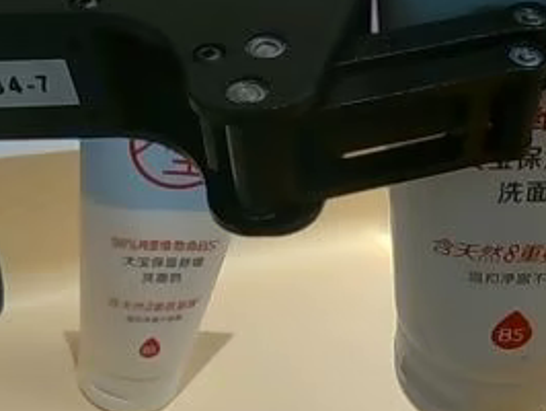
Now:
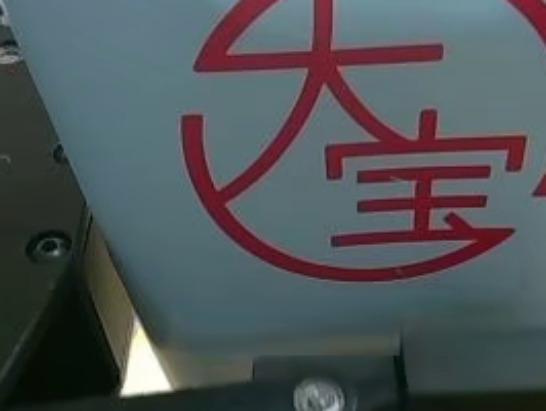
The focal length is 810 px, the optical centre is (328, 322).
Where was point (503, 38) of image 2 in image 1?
out of view
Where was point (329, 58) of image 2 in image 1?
out of view
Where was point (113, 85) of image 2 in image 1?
out of view
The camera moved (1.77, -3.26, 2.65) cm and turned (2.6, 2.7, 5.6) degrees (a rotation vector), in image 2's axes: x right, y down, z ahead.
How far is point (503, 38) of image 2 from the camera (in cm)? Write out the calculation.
In image 1: out of view, so can't triangulate
Estimated depth ≈ 7.2 cm
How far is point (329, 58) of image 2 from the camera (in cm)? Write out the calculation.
In image 1: out of view, so can't triangulate
Estimated depth ≈ 7.2 cm
